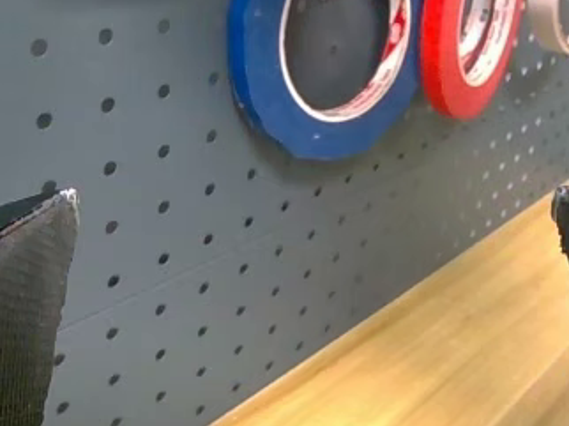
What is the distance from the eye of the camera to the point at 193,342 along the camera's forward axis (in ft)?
1.08

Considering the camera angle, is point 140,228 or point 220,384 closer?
point 140,228

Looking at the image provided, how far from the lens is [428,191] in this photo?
44.3 cm

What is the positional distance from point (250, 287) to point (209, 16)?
0.14 metres

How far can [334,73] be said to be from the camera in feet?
1.04

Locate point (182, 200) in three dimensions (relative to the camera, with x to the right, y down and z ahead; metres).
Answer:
(-0.042, -0.005, 0.282)

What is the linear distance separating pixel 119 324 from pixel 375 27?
17.8 cm

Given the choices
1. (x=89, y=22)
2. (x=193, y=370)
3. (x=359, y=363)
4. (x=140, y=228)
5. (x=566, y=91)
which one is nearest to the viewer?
(x=89, y=22)

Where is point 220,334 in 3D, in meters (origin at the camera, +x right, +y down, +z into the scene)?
(-0.032, 0.059, 0.342)

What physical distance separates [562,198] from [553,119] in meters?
0.47

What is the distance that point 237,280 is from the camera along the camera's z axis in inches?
13.15

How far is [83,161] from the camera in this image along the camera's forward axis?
23.9 cm

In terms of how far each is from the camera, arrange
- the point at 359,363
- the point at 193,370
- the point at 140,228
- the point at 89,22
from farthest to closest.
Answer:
the point at 359,363 > the point at 193,370 > the point at 140,228 > the point at 89,22

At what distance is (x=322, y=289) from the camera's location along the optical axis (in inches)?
15.52

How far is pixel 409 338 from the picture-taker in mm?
431

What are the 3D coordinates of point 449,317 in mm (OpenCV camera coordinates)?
(104, 66, 451)

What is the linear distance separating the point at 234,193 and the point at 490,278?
25.2 cm

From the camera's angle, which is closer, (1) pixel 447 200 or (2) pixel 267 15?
(2) pixel 267 15

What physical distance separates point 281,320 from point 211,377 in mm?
50

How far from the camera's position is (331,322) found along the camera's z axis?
41.6 centimetres

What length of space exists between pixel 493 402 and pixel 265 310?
0.459ft

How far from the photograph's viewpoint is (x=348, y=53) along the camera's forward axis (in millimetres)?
319

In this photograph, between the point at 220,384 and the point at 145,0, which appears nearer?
the point at 145,0
